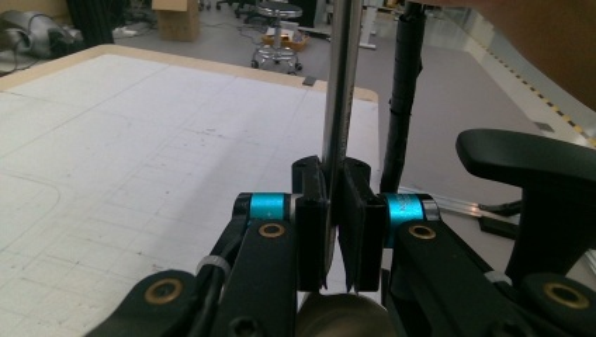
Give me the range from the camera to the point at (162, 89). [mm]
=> Approx. 461 millimetres.
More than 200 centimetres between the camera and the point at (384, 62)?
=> Yep.
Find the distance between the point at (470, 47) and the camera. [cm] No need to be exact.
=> Approx. 350 centimetres.
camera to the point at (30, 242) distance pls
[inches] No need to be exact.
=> Approx. 9 inches.
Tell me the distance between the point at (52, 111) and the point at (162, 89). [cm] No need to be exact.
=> Approx. 14 centimetres.
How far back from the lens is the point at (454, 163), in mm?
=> Approx. 1620 millimetres.
